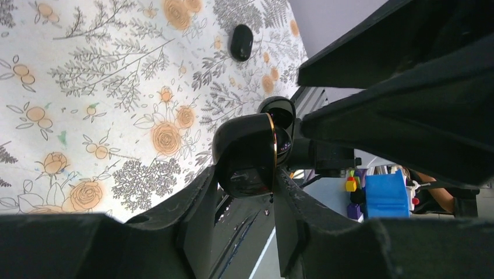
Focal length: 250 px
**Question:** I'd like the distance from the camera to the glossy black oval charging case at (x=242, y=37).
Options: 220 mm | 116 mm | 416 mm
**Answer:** 416 mm

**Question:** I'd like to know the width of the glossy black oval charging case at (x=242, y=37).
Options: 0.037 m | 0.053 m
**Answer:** 0.037 m

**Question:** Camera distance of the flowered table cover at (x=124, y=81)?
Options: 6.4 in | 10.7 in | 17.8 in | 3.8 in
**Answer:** 10.7 in

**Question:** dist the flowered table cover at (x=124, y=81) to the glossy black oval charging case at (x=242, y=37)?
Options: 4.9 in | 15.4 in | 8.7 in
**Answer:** 8.7 in

